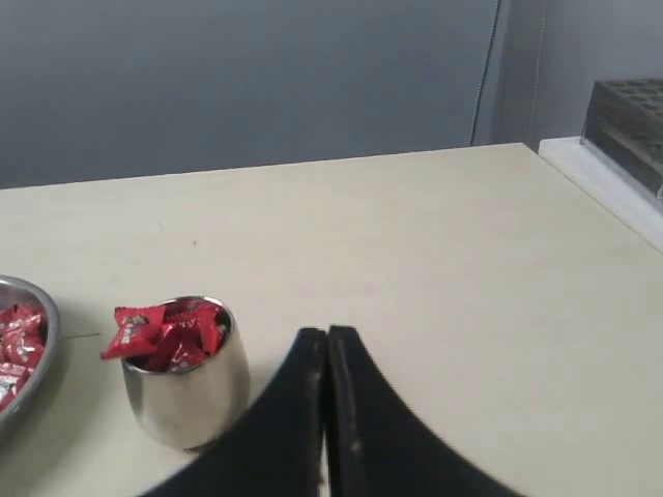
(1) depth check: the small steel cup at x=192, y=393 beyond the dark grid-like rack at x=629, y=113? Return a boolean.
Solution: False
